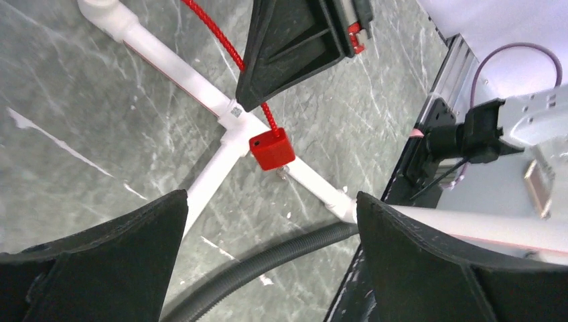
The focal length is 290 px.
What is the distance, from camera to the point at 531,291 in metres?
0.048

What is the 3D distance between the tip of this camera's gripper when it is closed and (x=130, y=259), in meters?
0.072

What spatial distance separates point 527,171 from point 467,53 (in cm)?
38.0

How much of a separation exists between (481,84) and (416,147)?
12.73 inches

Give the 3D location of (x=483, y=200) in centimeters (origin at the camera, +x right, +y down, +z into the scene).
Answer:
(45.4, 8.5, 64.9)

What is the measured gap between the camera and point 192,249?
0.324m

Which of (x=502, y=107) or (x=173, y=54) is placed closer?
(x=173, y=54)

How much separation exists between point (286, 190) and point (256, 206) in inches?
1.88

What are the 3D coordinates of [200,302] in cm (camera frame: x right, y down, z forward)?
(-8.8, 14.7, 30.5)

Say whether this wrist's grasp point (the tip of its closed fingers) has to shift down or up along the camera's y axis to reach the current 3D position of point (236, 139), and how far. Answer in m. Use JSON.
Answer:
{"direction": "up", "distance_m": 0.044}

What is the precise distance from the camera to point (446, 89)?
23.89 inches

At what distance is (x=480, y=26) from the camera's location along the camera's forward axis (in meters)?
0.617

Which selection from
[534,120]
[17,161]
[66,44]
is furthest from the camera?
[534,120]

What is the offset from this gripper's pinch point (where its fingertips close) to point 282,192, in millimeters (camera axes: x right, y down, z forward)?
(5, 23, 239)

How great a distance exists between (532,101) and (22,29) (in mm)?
594

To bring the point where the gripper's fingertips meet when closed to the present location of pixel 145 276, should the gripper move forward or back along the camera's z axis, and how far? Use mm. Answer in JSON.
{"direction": "back", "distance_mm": 46}

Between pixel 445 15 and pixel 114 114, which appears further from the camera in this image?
pixel 445 15

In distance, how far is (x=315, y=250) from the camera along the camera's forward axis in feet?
1.339

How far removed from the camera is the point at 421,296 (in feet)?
0.260

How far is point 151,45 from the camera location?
29.4 centimetres

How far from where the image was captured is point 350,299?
431 millimetres

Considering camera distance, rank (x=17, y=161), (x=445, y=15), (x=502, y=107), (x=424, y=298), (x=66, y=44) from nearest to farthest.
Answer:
(x=424, y=298) → (x=17, y=161) → (x=66, y=44) → (x=502, y=107) → (x=445, y=15)

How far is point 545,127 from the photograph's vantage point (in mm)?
373

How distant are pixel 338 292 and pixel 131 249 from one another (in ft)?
1.285

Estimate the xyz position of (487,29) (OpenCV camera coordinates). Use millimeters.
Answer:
(440, -287, 615)

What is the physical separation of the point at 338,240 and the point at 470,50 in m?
0.582

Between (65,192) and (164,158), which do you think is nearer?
(65,192)
